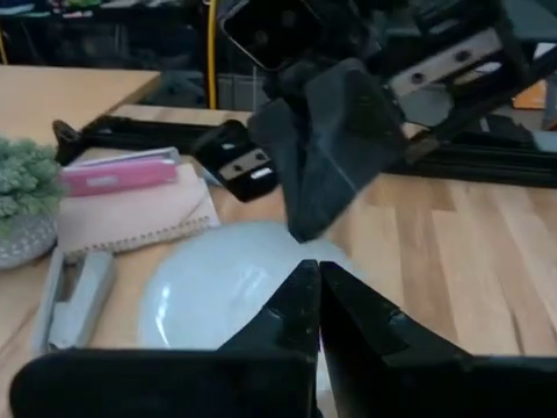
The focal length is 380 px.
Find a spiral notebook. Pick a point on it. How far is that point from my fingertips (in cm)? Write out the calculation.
Where the fingertips would meet: pixel (307, 278), depth ≈ 11.0 cm
Spiral notebook: pixel (115, 222), depth ≈ 44.7 cm
Forward = object depth - fingertip depth = 44.7 - 11.0 = 33.7 cm
Right of the fingertips ≈ -19.8 cm
Down from the fingertips ≈ -0.8 cm
Distance = sqrt(forward^2 + right^2 + down^2) = sqrt(33.7^2 + (-19.8)^2 + (-0.8)^2) = 39.1 cm
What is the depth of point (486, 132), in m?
0.579
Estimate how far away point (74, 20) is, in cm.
185.1
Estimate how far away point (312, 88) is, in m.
0.183
